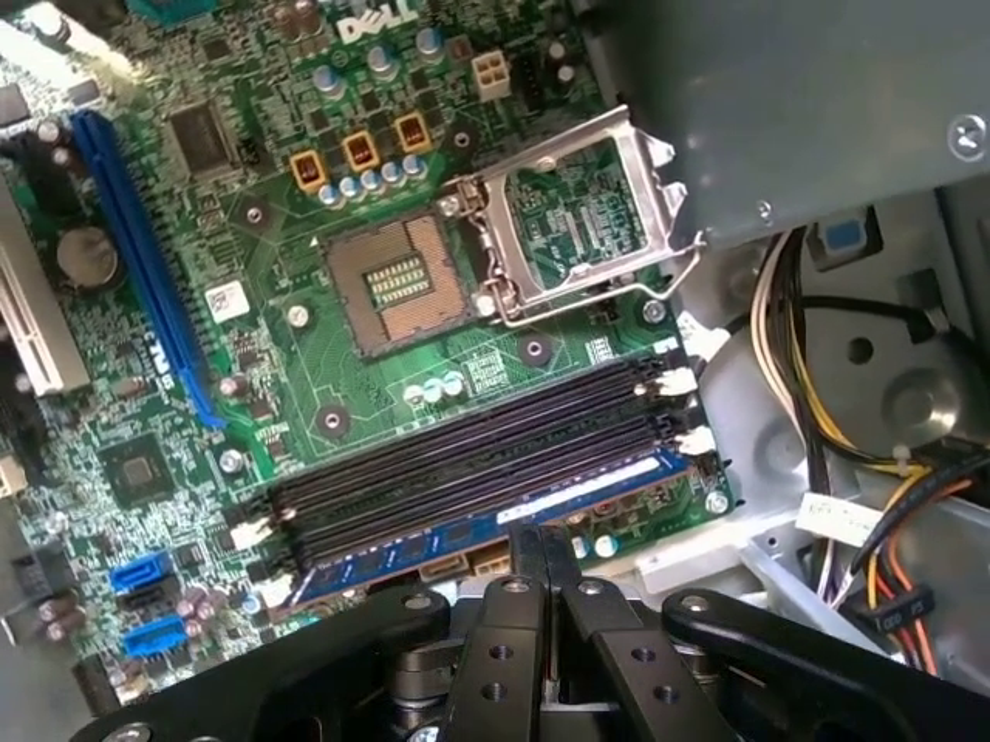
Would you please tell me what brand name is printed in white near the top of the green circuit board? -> The white lettering reads "DELL".
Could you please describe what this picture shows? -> The picture shows a black gripper over the inside of an open computer, with a green circuit board that has an empty processor socket, its metal frame lifted open, and a blue memory stick in one of the slots.
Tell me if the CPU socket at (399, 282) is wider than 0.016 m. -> yes
